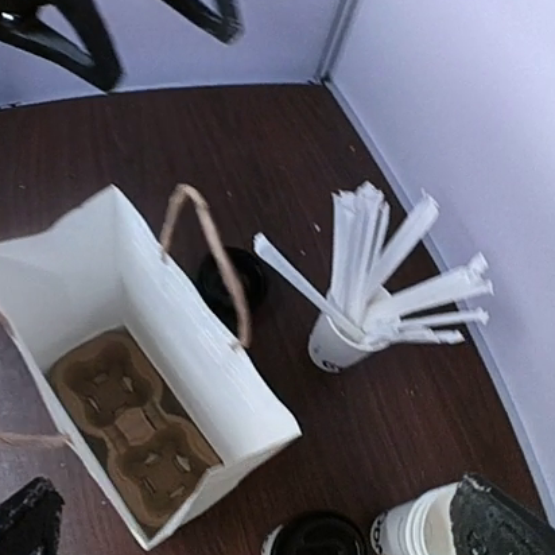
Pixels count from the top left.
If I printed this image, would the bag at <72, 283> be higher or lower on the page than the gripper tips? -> Higher
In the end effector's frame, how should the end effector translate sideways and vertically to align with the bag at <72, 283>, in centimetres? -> 15.5 centimetres to the left / 7.4 centimetres down
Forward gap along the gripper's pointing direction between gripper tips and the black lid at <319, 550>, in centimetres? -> Roughly 14.7 centimetres
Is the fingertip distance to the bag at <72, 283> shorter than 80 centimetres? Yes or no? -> Yes
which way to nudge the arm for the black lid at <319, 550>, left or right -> Right
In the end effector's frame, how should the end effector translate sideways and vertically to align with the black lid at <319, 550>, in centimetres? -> 5.6 centimetres to the right / 26.5 centimetres down
